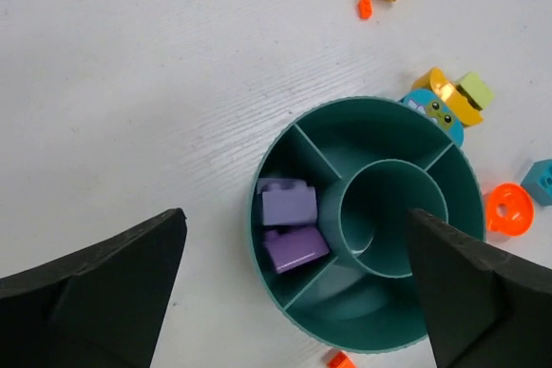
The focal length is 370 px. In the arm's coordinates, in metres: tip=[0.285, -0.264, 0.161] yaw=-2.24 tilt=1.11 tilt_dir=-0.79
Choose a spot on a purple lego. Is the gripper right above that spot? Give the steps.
Purple lego: pixel (300, 246)
Where the gripper would land: (269, 228)
Offset right in the image ≈ 0.016 m
Offset up in the image ≈ -0.011 m
Image right, in the arm's axes = (cos(yaw), sin(yaw)) = (cos(-2.24), sin(-2.24)) = (-0.620, -0.784)
Image up, in the arm's axes = (-sin(yaw), cos(yaw)) = (0.784, -0.620)
Move = offset right · image right + offset up · image up = 0.016 · (-0.620, -0.784) + (-0.011) · (0.784, -0.620) = (-0.019, -0.006) m
Target = tip + move = (0.285, -0.264) + (-0.019, -0.006) = (0.266, -0.270) m
Distance to move = √((-0.019)² + (-0.006)²) = 0.01992 m
Lined up (within 0.02 m)? 0.01992 < 0.02, so yes
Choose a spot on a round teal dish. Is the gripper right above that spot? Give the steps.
Round teal dish: pixel (347, 140)
Where the gripper would land: (269, 228)
Offset right in the image ≈ 0.064 m
Offset up in the image ≈ 0.070 m
Image right, in the arm's axes = (cos(yaw), sin(yaw)) = (cos(-2.24), sin(-2.24)) = (-0.620, -0.784)
Image up, in the arm's axes = (-sin(yaw), cos(yaw)) = (0.784, -0.620)
Move = offset right · image right + offset up · image up = 0.064 · (-0.620, -0.784) + 0.070 · (0.784, -0.620) = (0.015, -0.094) m
Target = tip + move = (0.285, -0.264) + (0.015, -0.094) = (0.300, -0.358) m
Distance to move = √(0.015² + (-0.094)²) = 0.095 m
Lined up (within 0.02 m)? 0.095 ≥ 0.02, so no
